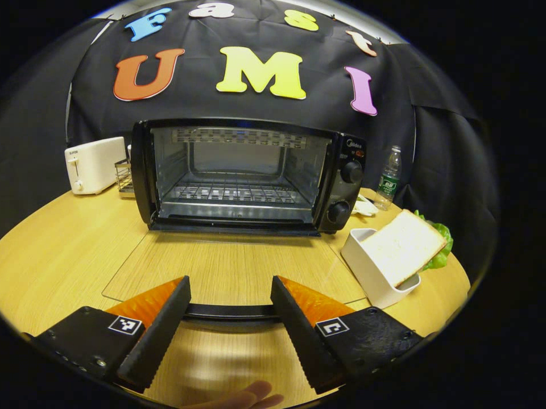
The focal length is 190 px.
> Please report the distance between the lens and the spot at <214, 303>. Answer in inches. Round it.
6
> Please report the distance between the lens and the spot at <268, 246>. Answer in inches. Round it.
10
> Please report the distance between the lens and the spot at <318, 308>. Answer in inches. Round it.
4
> Please report the distance between the lens and the spot at <227, 139>. Answer in inches. Round it.
8
